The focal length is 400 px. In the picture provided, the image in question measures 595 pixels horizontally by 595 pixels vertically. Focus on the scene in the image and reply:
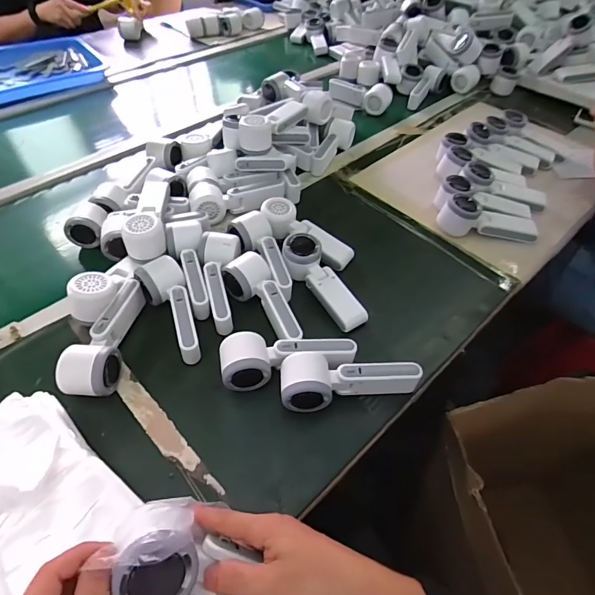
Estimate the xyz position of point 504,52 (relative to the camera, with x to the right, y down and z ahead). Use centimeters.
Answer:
(51.3, -60.9, 100.3)

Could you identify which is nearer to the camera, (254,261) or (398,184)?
(254,261)

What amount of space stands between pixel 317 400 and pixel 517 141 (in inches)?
28.83

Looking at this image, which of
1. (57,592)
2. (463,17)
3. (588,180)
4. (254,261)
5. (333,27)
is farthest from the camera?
(333,27)

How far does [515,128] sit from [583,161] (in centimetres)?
15.6

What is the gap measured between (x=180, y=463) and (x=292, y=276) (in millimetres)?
292

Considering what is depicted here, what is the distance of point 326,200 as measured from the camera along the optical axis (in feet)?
2.56

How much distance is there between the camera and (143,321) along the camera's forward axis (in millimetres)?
576

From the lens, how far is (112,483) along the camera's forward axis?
0.39 m

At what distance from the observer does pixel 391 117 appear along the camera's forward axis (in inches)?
40.07

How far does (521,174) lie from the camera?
77.6cm

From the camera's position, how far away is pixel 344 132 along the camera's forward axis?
841mm

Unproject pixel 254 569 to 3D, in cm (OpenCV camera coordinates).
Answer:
(-3.2, 20.3, 30.3)

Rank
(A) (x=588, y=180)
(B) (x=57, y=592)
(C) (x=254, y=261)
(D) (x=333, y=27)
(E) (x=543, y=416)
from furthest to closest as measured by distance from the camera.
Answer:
(D) (x=333, y=27) > (E) (x=543, y=416) > (A) (x=588, y=180) > (C) (x=254, y=261) > (B) (x=57, y=592)

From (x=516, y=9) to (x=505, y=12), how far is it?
3.3 centimetres

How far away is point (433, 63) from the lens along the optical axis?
103.9 centimetres

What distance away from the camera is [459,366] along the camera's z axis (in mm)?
1258

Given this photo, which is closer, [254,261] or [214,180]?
[254,261]

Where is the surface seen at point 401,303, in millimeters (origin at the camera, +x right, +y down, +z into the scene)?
(159, 10, 622)

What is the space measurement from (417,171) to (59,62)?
1.05m

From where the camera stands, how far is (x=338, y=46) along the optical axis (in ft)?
4.00

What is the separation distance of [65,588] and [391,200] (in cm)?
69.6

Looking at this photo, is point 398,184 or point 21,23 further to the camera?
point 21,23
